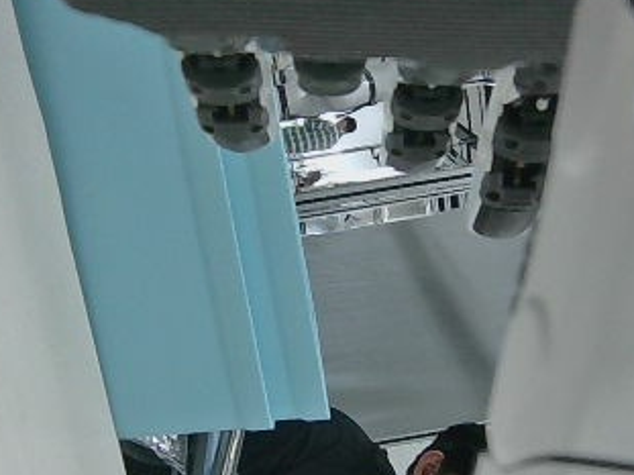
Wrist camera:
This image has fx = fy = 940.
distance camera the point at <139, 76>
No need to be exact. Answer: 490 mm.
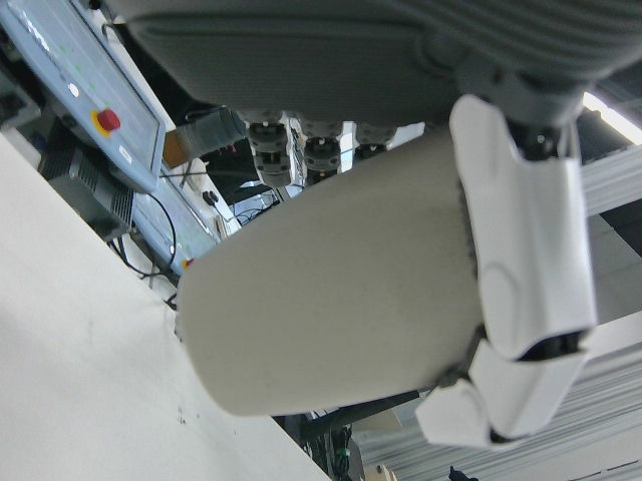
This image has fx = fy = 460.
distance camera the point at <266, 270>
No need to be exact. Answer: 119 mm.
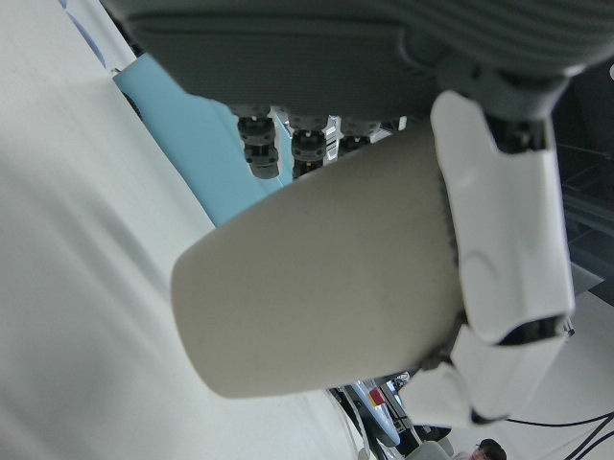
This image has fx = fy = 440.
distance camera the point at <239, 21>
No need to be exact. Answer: 74 mm.
